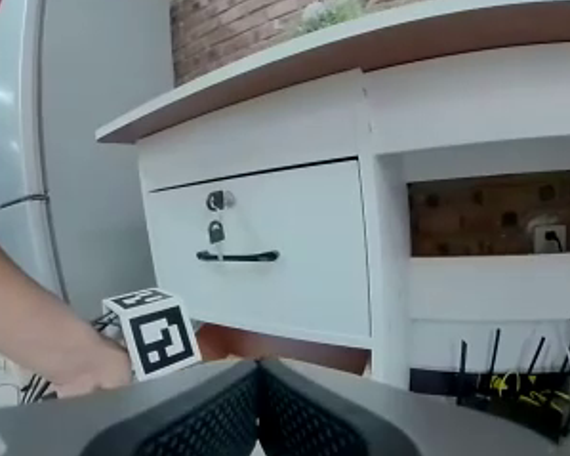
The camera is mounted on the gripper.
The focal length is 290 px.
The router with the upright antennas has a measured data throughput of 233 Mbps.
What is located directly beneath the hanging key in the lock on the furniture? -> A black handle is located directly beneath the hanging key.
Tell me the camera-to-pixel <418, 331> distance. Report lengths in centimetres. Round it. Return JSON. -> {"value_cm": 69}
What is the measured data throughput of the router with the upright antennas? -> The measured data throughput of the router is 233 Mbps.
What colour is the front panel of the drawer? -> The front panel of the drawer is white.
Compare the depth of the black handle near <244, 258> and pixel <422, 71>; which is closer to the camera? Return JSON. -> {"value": "pixel <422, 71>"}
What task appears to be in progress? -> Opening or closing a drawer
